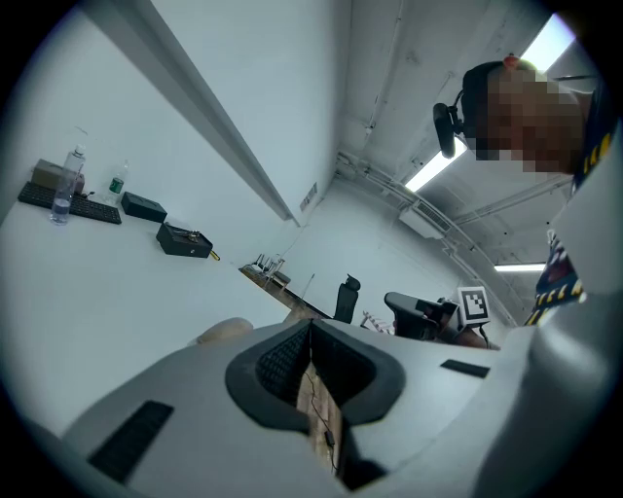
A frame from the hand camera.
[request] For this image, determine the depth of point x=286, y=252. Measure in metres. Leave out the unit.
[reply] 3.30
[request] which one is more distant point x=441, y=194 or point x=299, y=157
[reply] point x=441, y=194
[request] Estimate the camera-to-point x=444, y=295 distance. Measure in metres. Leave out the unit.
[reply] 2.82
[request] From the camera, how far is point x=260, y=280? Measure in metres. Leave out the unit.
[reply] 2.31
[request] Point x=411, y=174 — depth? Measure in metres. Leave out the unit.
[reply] 2.18
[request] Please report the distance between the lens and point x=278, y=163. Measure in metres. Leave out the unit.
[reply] 1.31
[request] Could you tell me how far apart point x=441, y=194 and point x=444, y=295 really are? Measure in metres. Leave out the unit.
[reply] 2.47
